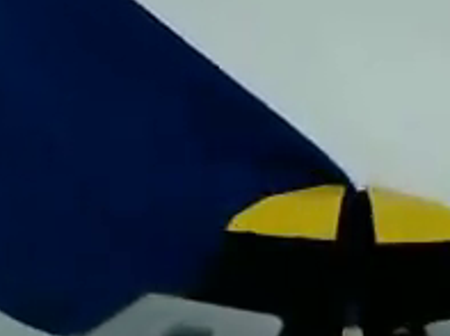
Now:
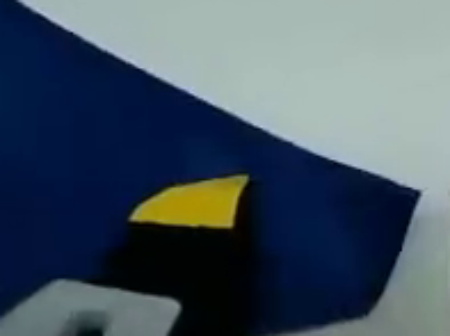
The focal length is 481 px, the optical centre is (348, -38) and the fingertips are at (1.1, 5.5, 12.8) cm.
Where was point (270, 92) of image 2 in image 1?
[292, 76]
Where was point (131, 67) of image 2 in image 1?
[152, 18]
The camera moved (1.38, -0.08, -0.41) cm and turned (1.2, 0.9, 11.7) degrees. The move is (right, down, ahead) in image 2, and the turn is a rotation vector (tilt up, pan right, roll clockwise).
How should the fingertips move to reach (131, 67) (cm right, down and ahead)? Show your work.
Match in image 1: (152, 18)
Lens distortion: too large to triangulate
Depth ≈ 13.6 cm
Right of the camera ≈ -6.7 cm
Down from the camera ≈ 3.3 cm
Offset = (right, down, depth) − fingertips = (-6.7, 3.3, 13.6) − (1.1, 5.5, 12.8) = (-7.8, -2.2, 0.8) cm
Would the fingertips close on that exact spot? no
